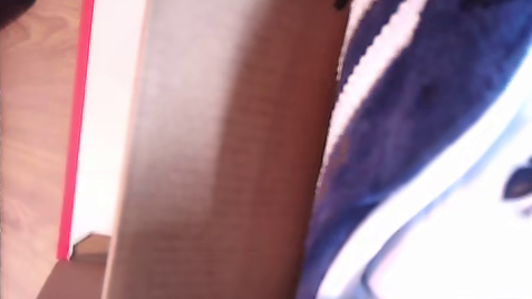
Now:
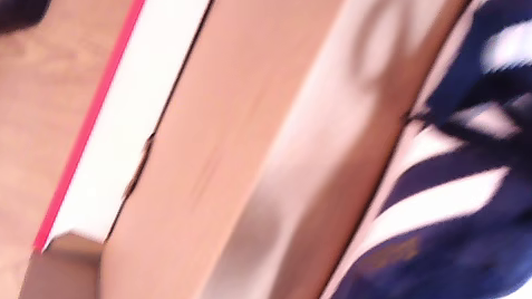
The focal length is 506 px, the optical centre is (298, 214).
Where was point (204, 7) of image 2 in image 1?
out of view
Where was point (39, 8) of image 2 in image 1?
out of view
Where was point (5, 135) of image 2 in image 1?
[28, 119]
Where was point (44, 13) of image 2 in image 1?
out of view
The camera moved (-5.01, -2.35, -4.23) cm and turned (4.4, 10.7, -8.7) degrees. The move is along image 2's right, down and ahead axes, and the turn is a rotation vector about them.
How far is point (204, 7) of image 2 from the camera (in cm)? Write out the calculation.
Match in image 1: out of view, so can't triangulate
Depth ≈ 33.5 cm
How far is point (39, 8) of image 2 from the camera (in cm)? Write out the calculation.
Match in image 1: out of view, so can't triangulate
Depth ≈ 45.1 cm
